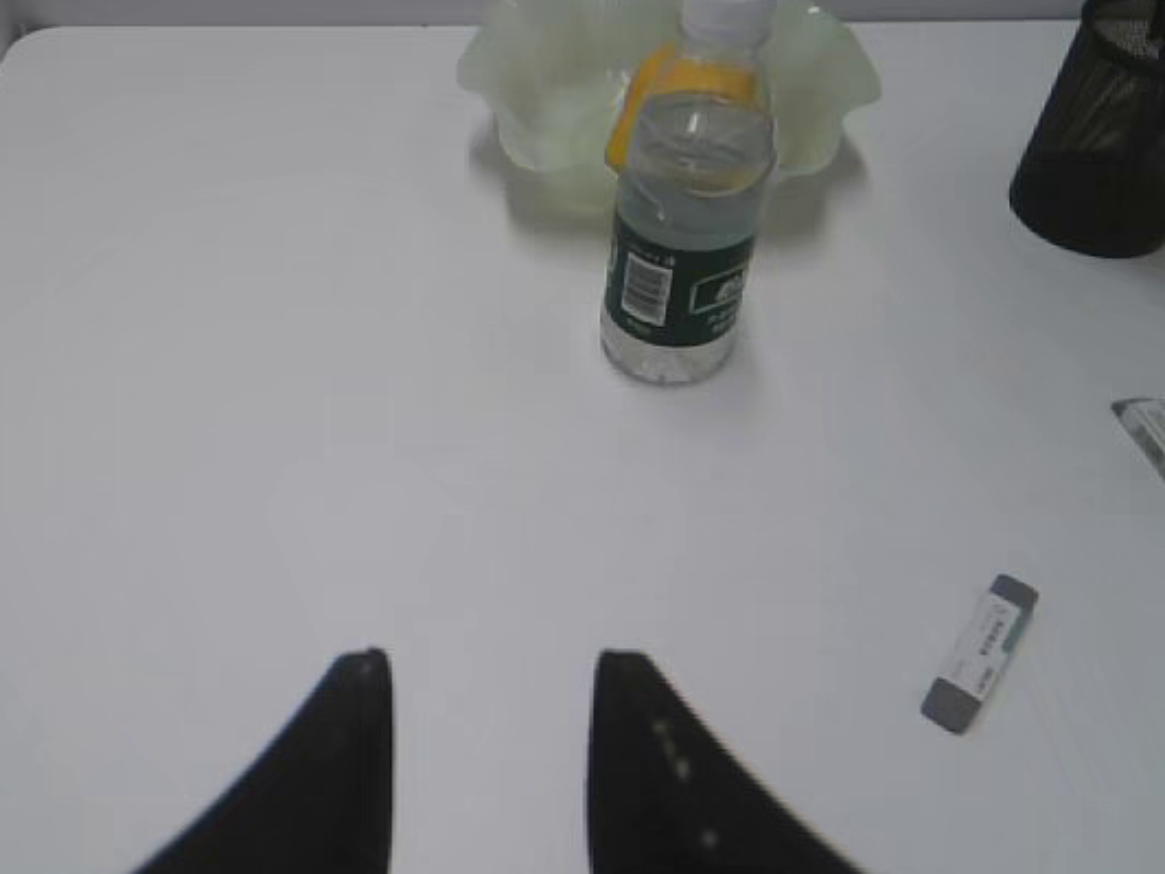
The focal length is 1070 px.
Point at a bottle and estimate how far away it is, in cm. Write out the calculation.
Location: (699, 152)
Edges: (623, 164), (767, 177)
Size in the image = sqrt((767 - 623)^2 + (177 - 164)^2) = 145 px
True size ≈ 5.4 cm
Depth = focal length * true size / size in the image = 1070 * 5.4 / 145 = 39.8 cm
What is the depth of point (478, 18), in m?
0.678
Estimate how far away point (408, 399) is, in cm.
47.0
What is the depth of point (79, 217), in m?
0.557
